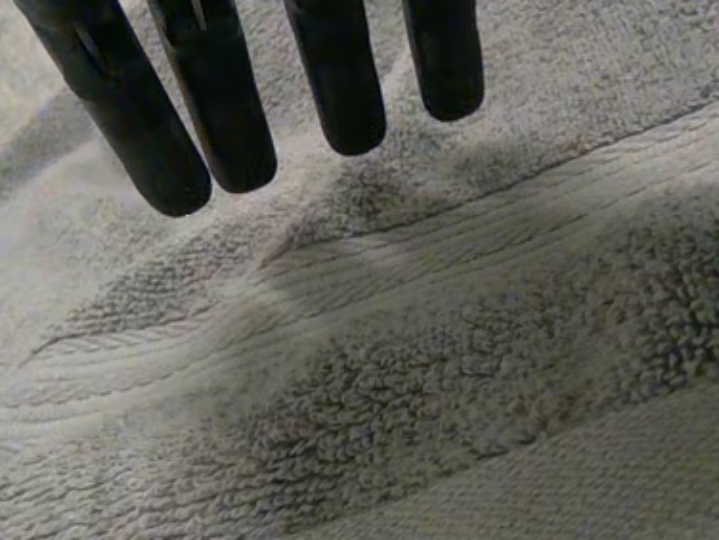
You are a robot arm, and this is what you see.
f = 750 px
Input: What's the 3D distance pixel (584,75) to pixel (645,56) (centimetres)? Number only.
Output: 1.5
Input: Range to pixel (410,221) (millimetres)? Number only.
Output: 174
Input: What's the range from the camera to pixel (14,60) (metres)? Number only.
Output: 0.660
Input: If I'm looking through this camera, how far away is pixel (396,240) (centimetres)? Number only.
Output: 17.1
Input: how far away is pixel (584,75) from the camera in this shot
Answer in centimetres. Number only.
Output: 18.7
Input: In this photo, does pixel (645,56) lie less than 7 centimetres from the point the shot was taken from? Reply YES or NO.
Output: NO
